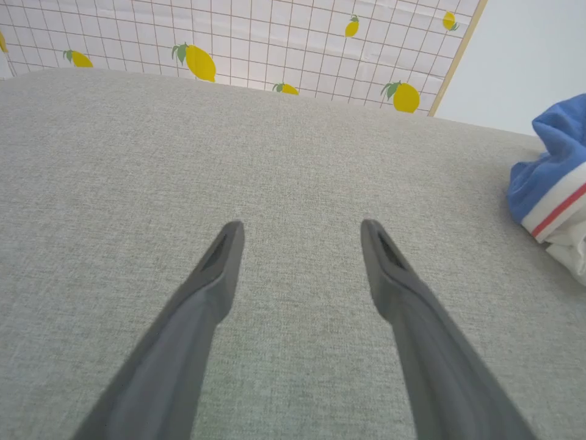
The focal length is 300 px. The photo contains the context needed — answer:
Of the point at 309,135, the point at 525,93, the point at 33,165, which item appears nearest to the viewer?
the point at 33,165

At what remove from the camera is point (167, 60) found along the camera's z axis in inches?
30.25

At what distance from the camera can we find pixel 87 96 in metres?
0.290

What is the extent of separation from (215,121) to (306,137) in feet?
0.279

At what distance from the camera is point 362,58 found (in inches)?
29.43

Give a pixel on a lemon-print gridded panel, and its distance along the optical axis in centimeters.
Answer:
[242, 36], 72.3 centimeters

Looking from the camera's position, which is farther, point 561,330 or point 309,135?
point 309,135

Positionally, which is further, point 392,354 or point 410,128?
point 410,128

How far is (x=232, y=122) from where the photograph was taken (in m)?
0.277

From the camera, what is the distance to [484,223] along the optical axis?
0.218 metres

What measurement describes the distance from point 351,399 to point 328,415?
0.040 ft

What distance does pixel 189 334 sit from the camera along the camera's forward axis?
0.242 ft

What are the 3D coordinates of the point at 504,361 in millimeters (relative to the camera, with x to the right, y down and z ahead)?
(105, 71, 150)

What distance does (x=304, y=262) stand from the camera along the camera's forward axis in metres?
0.175

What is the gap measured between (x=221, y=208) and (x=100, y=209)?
0.244 ft

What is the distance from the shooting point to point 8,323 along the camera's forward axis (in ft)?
0.436

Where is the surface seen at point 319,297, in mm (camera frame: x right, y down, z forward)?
(14, 41, 161)

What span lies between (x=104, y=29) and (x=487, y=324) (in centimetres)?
96.3
